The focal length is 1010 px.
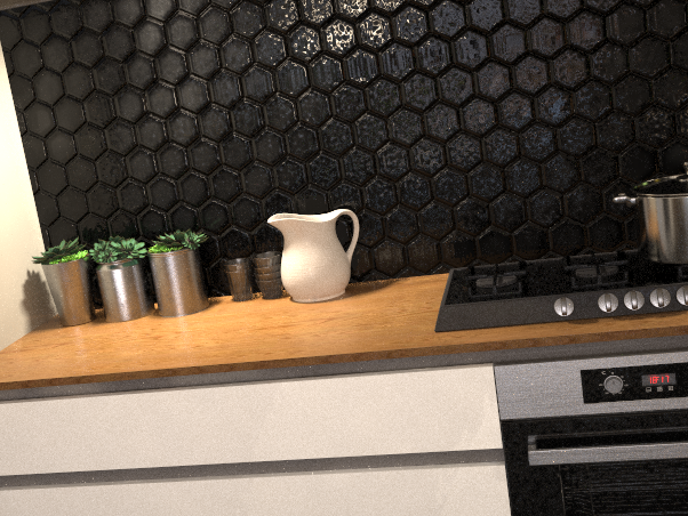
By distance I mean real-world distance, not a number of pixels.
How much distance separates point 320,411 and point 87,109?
1094 millimetres

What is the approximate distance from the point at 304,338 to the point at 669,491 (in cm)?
77

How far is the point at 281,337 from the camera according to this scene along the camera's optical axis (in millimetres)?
2198

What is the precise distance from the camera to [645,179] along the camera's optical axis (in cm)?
243

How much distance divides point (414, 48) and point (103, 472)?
1223mm

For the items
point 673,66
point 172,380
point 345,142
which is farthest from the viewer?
point 345,142

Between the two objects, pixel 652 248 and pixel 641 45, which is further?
pixel 641 45

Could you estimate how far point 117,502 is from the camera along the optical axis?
2183mm

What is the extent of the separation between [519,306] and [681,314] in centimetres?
30

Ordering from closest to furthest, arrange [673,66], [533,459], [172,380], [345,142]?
[533,459] < [172,380] < [673,66] < [345,142]

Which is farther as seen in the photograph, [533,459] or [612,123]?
[612,123]

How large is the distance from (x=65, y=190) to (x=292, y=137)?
64cm

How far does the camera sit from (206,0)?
2499 mm

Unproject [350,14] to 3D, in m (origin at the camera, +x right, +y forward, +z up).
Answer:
(0.01, 2.45, 0.59)

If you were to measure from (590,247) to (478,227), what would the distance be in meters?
0.27

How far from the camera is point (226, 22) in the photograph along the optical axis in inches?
98.5

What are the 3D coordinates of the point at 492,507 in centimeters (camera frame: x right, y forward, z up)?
(29, 204, -50)

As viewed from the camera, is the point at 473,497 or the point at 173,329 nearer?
the point at 473,497

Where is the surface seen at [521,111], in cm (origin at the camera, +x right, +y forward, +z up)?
(42, 244, 35)

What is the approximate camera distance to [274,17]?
2481 mm

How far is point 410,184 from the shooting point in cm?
252

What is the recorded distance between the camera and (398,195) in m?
2.53

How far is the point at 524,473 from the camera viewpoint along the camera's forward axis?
2.01 meters
